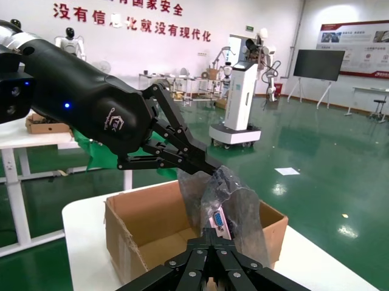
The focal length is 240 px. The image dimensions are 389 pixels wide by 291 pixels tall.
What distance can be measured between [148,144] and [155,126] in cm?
2.5

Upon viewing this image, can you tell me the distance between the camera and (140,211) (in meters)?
0.564

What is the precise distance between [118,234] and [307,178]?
103.69 inches

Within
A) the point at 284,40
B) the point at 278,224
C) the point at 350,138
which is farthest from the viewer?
the point at 284,40

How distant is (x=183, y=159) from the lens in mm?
271

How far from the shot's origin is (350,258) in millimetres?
1577

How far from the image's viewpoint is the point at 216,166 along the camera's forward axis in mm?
272

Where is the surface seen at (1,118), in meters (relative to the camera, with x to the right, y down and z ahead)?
(-0.164, -0.024, 0.199)

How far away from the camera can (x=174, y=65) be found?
244.92 inches

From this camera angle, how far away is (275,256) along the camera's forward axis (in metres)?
0.510

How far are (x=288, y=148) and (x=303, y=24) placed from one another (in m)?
4.930

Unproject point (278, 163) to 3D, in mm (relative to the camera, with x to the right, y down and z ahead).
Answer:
(1042, 206, 2993)

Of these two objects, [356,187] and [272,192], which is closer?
[272,192]

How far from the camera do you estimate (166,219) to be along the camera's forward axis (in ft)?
2.026

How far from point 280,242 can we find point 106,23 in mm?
6099

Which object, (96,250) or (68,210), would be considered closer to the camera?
(96,250)

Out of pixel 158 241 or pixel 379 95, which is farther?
pixel 379 95

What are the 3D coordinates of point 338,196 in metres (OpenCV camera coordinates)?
(1.411, 0.494, 2.340)

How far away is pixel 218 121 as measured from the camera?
15.450 feet

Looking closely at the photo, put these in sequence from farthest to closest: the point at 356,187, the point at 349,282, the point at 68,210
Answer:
1. the point at 356,187
2. the point at 68,210
3. the point at 349,282

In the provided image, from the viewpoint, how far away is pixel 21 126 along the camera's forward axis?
1.341 meters

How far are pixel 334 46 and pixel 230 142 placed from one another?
5.043 m

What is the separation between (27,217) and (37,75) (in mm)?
1888
